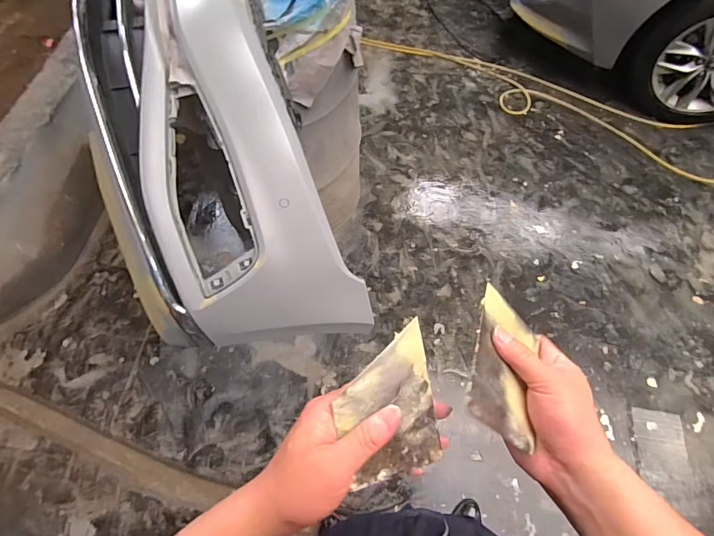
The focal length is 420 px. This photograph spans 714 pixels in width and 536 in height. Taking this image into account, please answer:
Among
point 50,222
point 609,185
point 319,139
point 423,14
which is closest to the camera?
point 319,139

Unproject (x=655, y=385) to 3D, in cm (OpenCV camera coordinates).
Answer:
(106.6, 42.0, 140.6)

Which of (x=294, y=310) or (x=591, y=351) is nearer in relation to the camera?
(x=294, y=310)

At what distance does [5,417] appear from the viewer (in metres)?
1.449

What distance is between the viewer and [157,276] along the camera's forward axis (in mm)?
874

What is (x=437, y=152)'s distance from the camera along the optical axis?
1.904 metres

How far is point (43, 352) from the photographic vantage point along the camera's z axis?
5.019ft

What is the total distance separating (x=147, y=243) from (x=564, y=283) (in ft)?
4.641

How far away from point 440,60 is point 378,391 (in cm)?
228.4

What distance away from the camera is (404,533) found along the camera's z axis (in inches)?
12.40

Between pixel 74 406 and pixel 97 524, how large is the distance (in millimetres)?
371

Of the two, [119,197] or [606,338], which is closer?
[119,197]

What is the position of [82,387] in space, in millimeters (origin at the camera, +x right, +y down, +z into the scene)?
(-887, 389, 1471)

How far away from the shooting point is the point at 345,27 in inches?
42.17

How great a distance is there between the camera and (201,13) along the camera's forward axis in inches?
32.68

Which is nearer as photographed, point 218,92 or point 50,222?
point 218,92

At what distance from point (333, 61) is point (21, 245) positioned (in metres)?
1.180

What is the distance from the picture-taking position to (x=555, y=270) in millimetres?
1602

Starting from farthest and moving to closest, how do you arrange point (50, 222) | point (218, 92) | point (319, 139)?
1. point (50, 222)
2. point (319, 139)
3. point (218, 92)

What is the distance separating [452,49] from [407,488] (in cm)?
213.2

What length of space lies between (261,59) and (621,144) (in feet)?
5.859

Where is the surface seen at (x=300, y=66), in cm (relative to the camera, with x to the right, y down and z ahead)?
(-13.4, -49.1, 104.8)

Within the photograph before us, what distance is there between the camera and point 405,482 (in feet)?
4.224
